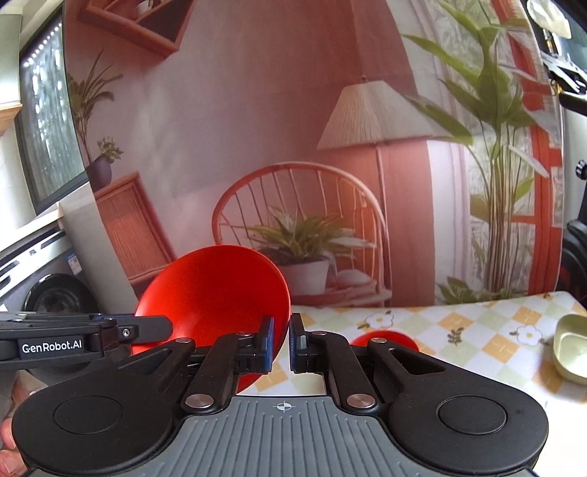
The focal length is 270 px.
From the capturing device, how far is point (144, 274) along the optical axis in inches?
30.38

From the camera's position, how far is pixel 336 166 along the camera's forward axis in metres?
0.536

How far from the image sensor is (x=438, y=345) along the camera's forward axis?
406mm

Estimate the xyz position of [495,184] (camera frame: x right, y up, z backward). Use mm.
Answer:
(477, 161, -458)

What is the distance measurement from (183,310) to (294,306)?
48.6 cm

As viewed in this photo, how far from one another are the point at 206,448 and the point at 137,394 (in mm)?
24

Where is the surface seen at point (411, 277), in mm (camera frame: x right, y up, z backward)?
(322, -54, -624)

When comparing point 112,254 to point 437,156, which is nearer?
point 437,156

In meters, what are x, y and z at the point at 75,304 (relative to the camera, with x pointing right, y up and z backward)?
(-1.076, -0.255, -1.119)

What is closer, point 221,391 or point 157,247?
point 221,391

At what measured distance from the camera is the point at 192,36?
1.453 ft

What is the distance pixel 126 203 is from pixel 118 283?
2.670 ft

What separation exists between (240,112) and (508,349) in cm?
68.5

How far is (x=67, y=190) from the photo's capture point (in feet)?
3.722

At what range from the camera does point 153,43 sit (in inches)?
17.92

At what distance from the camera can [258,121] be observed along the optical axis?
0.520 meters

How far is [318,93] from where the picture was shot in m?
0.471

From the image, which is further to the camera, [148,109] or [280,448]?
[148,109]

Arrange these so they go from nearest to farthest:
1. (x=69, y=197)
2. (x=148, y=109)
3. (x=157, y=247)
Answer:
(x=148, y=109)
(x=157, y=247)
(x=69, y=197)

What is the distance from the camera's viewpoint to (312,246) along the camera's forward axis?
0.652 meters

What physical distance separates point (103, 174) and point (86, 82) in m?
0.299

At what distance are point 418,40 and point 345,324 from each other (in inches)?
24.26

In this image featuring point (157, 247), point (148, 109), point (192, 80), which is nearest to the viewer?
point (192, 80)
